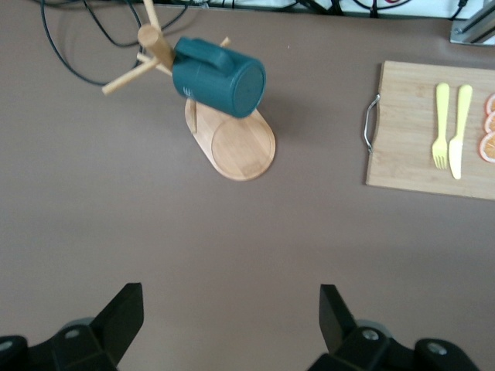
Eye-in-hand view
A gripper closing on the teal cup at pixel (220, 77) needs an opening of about 7.3 cm.
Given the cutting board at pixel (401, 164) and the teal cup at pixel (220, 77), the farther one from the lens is the cutting board.
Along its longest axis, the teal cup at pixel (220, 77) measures 11.9 cm.
